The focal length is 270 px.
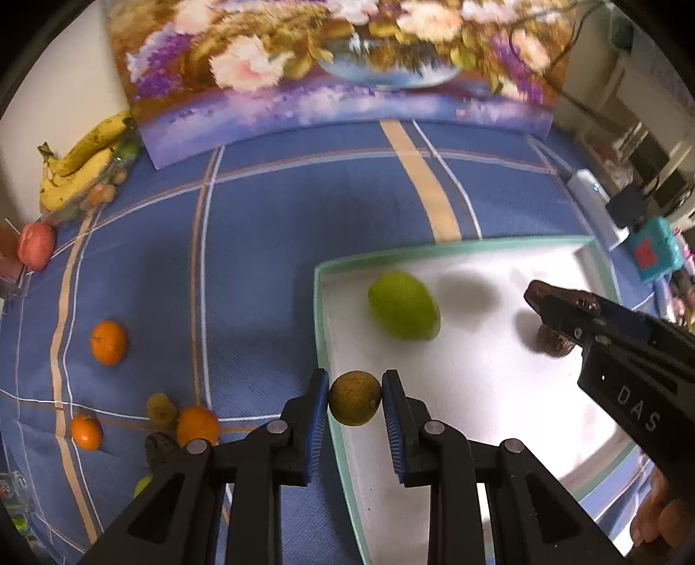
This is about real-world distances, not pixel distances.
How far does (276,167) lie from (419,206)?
0.146 m

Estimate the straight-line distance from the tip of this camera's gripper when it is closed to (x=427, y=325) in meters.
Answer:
0.060

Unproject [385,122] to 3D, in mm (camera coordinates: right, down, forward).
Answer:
(41, -221, 269)

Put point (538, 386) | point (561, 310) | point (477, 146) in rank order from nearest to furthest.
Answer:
point (561, 310) < point (538, 386) < point (477, 146)

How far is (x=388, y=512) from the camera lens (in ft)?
0.466

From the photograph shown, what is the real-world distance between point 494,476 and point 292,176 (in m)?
0.263

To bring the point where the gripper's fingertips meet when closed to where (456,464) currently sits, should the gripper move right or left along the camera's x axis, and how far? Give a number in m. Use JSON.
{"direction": "right", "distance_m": 0.029}

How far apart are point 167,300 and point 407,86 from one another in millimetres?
339

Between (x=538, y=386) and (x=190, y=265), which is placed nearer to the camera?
(x=538, y=386)

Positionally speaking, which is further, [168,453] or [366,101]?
[366,101]

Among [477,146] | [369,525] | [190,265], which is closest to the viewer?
[369,525]

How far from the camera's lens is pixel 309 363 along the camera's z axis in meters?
0.178

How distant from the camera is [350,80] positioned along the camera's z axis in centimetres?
21.9

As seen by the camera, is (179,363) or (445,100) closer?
(179,363)

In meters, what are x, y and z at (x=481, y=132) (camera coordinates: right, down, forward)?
(0.178, -0.235, 0.278)

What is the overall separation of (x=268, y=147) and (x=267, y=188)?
7.0cm

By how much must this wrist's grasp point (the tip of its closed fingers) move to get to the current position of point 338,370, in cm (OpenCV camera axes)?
(-0.8, 0.9, 4.4)

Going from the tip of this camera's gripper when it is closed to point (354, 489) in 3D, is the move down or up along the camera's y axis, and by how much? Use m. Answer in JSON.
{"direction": "down", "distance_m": 0.088}

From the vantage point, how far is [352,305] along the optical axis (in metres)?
0.188

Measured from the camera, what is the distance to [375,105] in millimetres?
251

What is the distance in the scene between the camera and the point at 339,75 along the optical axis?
21.2 centimetres

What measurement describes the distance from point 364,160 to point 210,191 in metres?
0.159

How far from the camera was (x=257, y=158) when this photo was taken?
0.793ft

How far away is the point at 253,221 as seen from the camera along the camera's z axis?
211mm

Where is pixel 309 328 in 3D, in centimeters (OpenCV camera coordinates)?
(-2.9, 1.7, 18.5)

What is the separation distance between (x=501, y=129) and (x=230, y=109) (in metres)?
0.364

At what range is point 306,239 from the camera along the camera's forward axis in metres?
0.205
